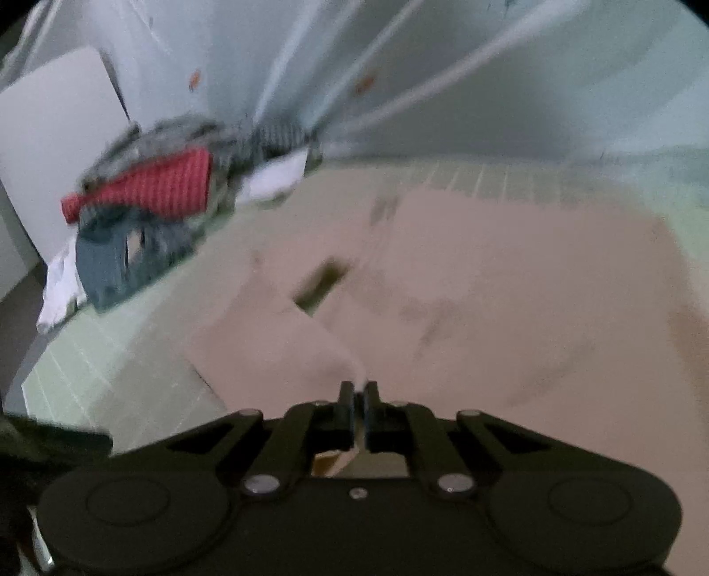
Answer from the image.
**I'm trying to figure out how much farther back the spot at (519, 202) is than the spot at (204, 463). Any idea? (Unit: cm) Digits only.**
30.4

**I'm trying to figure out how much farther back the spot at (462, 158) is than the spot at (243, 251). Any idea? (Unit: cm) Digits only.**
6.6

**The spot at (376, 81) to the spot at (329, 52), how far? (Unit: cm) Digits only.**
10.1

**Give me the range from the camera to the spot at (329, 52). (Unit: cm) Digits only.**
43.8

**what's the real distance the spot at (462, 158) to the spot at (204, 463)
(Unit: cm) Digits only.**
54.8

